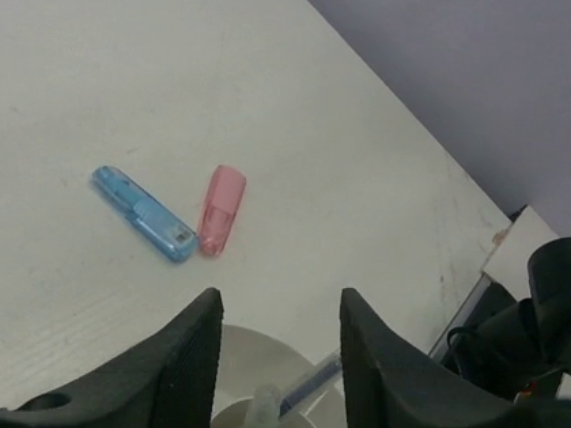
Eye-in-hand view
Tip to tip, the blue pen near (174,238) measures about 8.7 cm.
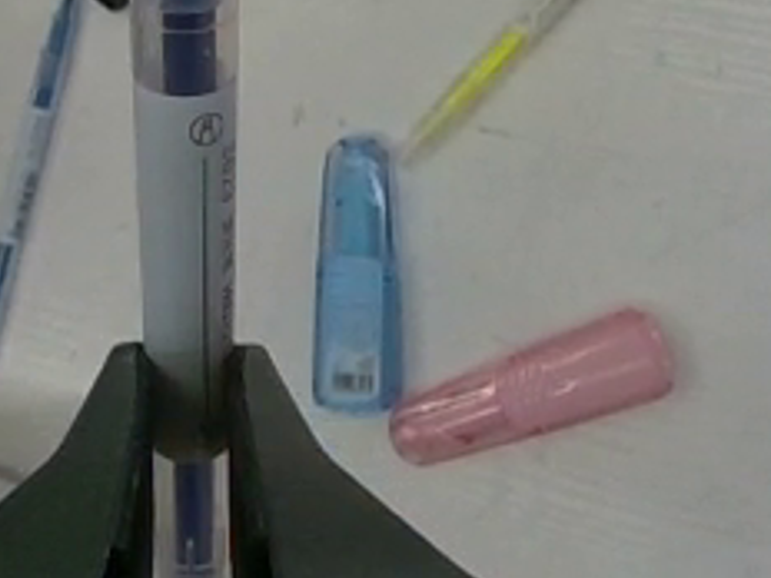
Tip to tip, the pink highlighter near (606,367) measures about 8.6 cm.
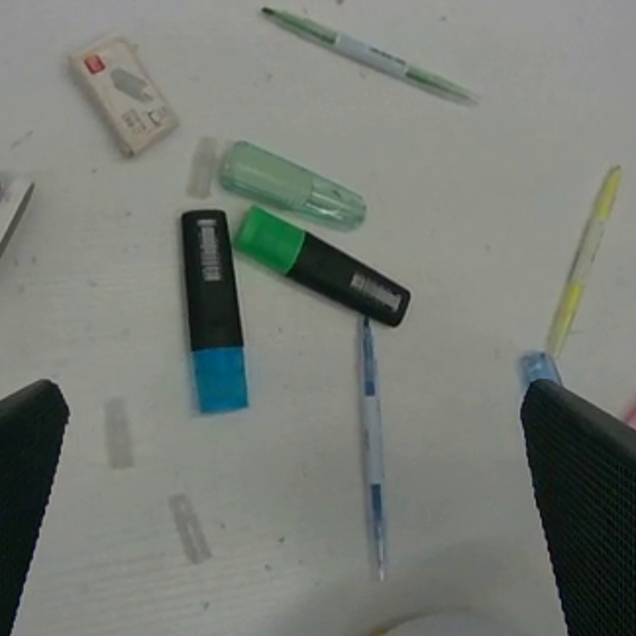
Tip to tip, the blue-capped highlighter near (216,334) measures about 10.5 cm.
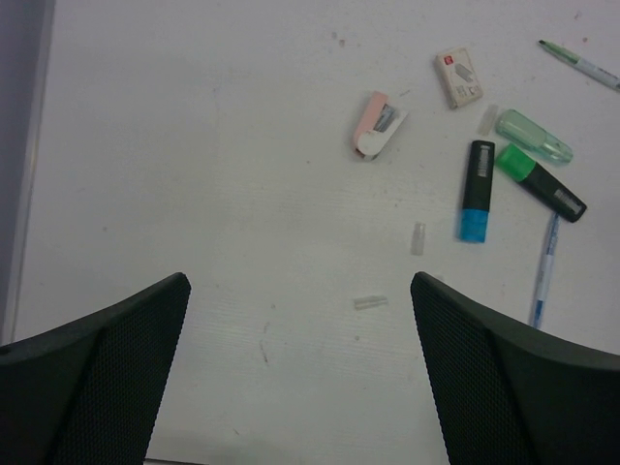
Tip to tip, the green-capped black highlighter measures about 10.5 cm.
